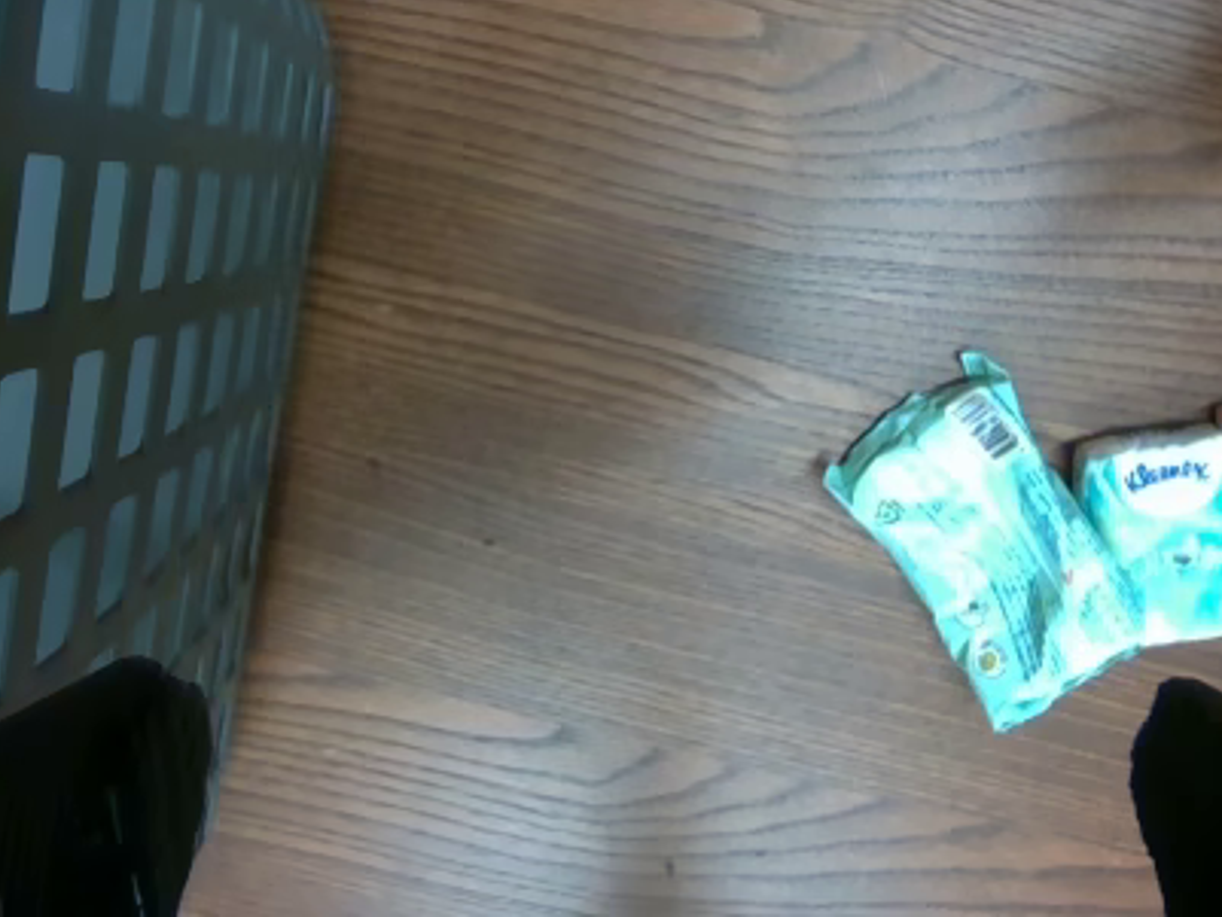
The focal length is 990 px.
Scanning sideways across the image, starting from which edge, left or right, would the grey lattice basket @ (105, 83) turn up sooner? left
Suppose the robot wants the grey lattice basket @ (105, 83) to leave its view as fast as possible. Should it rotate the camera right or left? right
